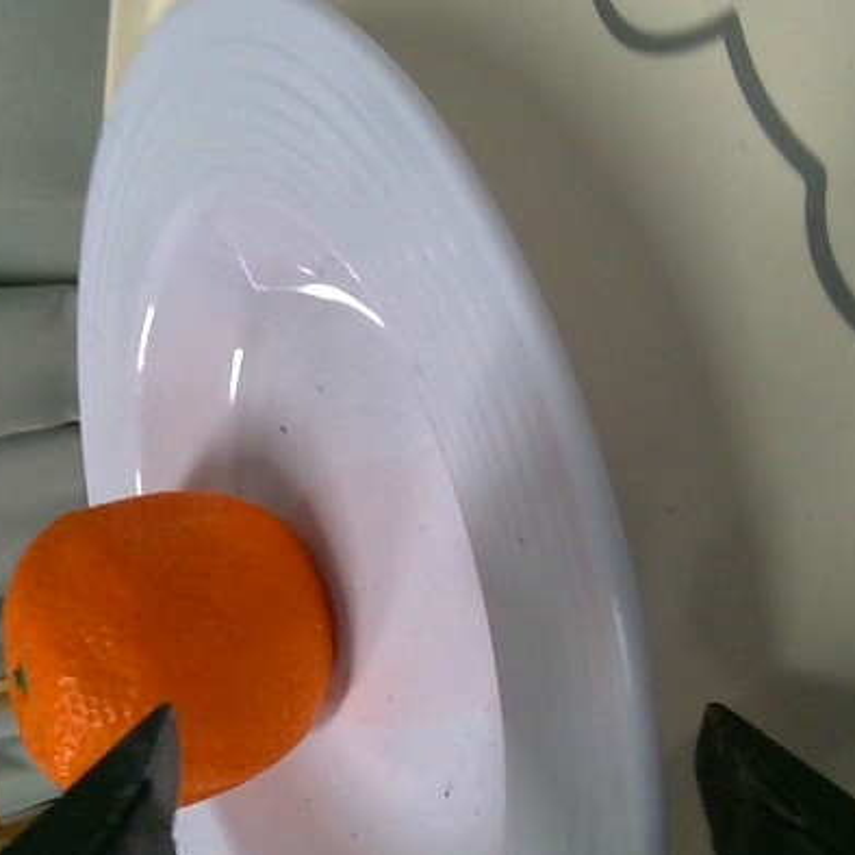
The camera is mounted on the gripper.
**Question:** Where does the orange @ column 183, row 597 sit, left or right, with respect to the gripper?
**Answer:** Left

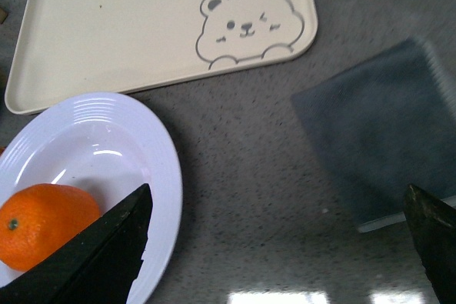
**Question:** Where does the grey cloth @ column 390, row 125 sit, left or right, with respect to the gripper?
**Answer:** Right

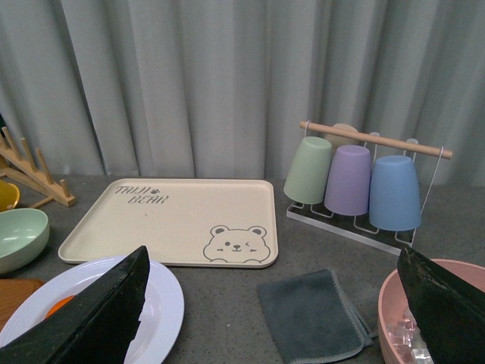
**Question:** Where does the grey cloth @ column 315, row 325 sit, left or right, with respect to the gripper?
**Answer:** Right

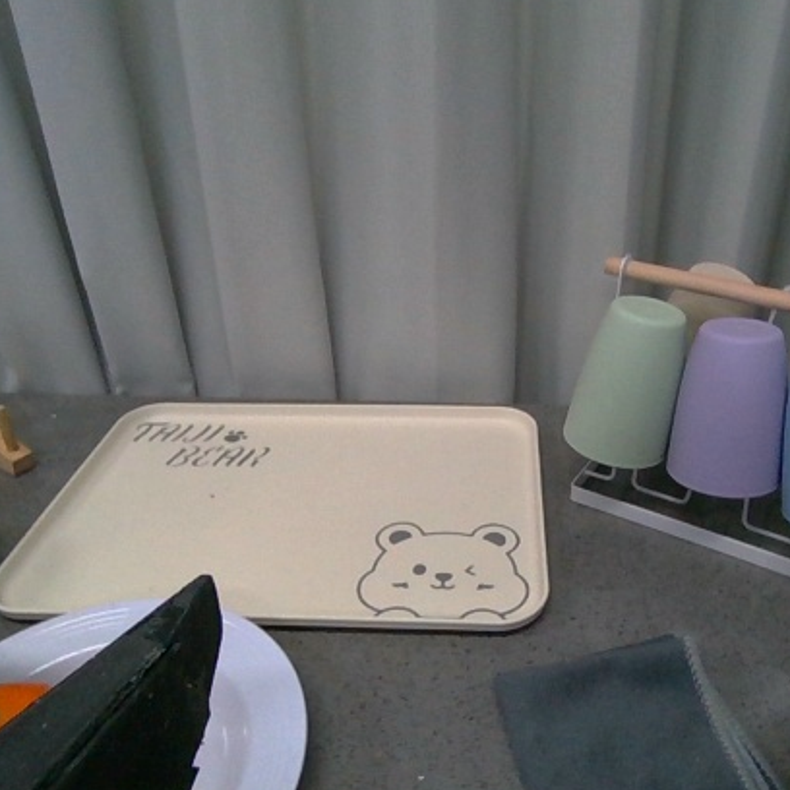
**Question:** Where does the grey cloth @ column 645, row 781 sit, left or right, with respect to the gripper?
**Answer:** Right

